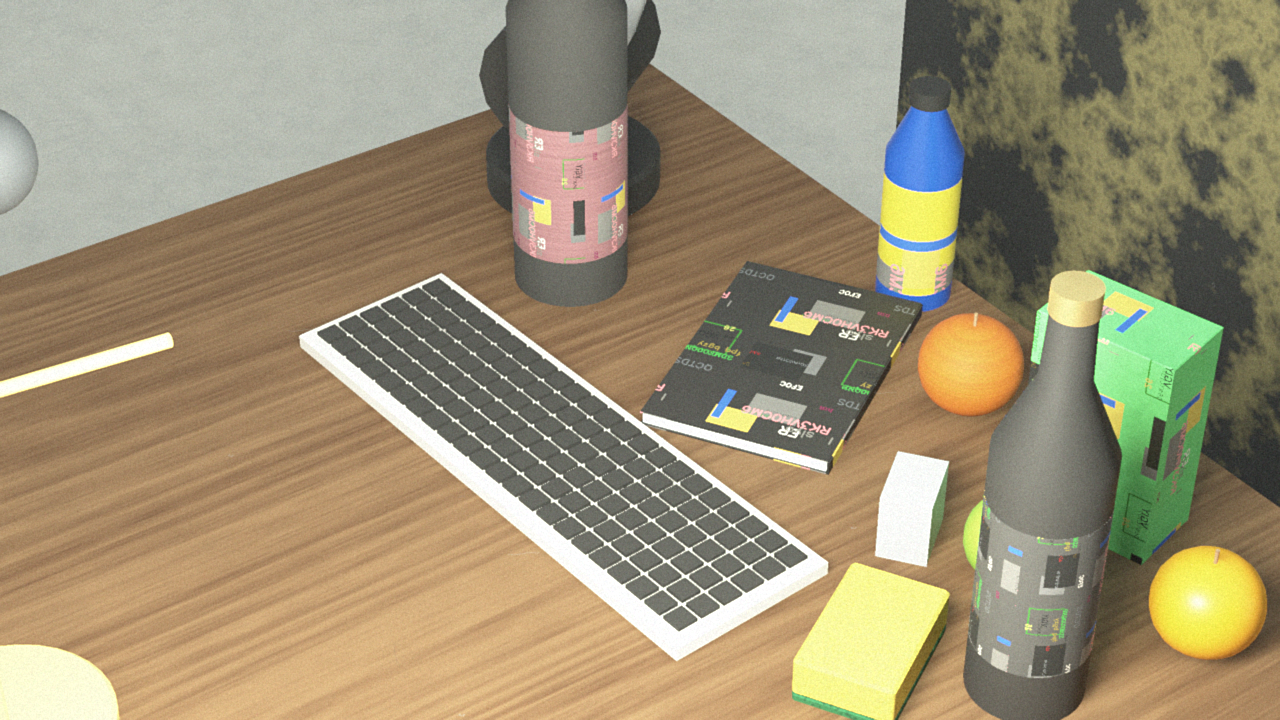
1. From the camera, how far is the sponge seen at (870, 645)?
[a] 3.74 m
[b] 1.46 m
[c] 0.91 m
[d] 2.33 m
[b] 1.46 m
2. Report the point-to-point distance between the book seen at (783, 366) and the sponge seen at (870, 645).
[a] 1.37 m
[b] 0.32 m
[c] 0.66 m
[b] 0.32 m
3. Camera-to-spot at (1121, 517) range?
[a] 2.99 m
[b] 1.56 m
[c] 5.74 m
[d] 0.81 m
[b] 1.56 m
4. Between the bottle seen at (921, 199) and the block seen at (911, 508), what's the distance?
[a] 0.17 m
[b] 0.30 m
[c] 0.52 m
[b] 0.30 m
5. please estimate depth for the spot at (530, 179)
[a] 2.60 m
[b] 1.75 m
[b] 1.75 m
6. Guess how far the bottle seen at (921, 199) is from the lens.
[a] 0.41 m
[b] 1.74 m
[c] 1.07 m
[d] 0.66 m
[b] 1.74 m
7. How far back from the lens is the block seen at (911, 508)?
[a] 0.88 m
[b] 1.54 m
[b] 1.54 m
